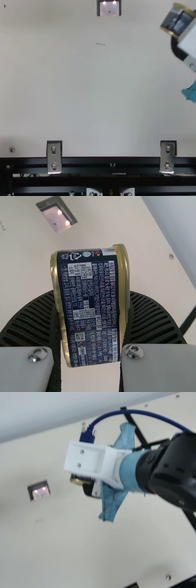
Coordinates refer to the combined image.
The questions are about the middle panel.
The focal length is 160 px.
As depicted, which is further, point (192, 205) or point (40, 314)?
point (192, 205)

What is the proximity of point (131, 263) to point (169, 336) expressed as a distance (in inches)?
12.18

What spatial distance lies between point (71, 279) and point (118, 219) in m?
0.32

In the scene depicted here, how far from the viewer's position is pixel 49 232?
0.30 metres

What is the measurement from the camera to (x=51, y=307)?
10.3cm

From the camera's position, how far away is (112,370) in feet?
1.05

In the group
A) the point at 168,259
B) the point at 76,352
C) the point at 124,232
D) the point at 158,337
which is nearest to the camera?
the point at 158,337

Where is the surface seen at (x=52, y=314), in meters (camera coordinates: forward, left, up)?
(0.097, 0.027, -0.012)

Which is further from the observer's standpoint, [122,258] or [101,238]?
[101,238]

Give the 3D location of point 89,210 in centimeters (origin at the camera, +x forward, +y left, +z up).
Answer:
(33.8, 1.8, 17.7)

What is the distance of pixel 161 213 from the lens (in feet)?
1.43

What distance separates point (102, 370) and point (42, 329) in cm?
26.6

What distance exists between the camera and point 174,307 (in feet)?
1.34

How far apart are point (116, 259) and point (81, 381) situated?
27.2 cm

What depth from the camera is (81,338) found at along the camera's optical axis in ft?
0.34

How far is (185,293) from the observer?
43.1cm

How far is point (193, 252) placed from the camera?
43.8cm
